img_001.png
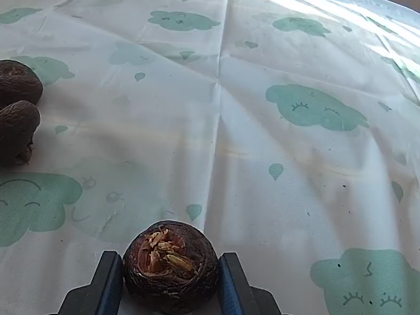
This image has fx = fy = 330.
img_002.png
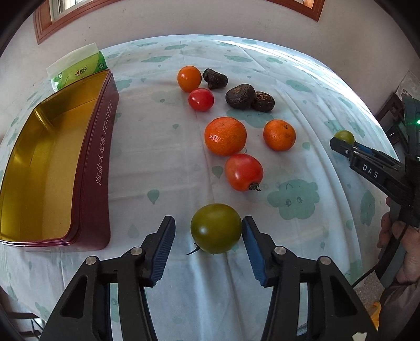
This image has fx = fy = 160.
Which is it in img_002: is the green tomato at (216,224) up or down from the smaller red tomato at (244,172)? Down
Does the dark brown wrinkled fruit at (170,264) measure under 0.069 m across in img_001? Yes
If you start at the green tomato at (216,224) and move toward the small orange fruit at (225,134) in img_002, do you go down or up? Up
